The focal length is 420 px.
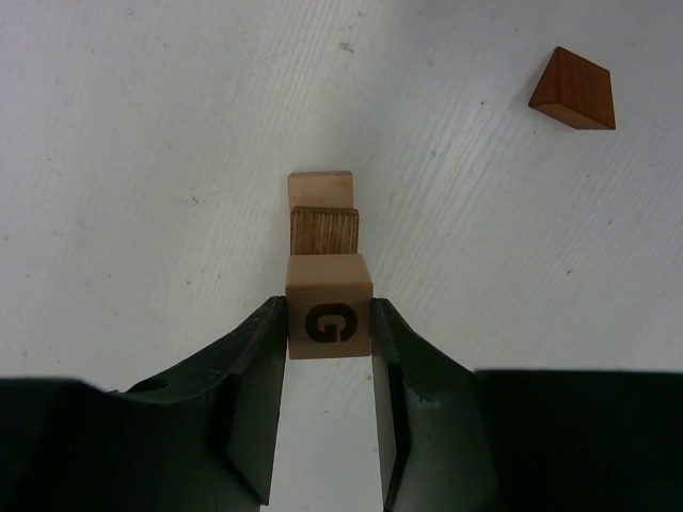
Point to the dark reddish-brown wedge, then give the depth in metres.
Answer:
(572, 91), 0.184 metres

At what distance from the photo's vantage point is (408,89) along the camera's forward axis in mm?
197

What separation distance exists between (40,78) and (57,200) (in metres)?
0.055

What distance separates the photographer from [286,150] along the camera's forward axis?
20.2 centimetres

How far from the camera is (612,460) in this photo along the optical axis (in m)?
0.029

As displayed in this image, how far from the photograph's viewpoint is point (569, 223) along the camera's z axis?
22.1cm

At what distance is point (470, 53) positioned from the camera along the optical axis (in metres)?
0.194

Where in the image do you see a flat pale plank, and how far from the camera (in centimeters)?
(321, 189), 18.2 centimeters

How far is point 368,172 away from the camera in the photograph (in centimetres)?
20.7

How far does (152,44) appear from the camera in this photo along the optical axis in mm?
185

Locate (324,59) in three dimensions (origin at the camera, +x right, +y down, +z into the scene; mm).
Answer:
(-11, -93, 191)

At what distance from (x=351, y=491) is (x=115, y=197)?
0.732 feet

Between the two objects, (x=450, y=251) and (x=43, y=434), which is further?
(x=450, y=251)

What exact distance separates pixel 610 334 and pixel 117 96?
0.292 metres

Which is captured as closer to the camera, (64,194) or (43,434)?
(43,434)

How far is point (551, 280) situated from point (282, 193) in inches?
6.06

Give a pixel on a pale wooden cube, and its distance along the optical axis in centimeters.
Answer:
(330, 333), 15.1 centimeters

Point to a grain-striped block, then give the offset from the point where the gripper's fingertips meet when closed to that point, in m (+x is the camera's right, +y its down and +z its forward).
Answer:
[326, 229], offset (-0.001, -0.037, 0.028)

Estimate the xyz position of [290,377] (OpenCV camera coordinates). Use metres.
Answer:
(-0.033, 0.068, 0.239)

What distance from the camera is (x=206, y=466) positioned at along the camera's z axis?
70 mm

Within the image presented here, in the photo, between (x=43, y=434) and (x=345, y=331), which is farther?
(x=345, y=331)
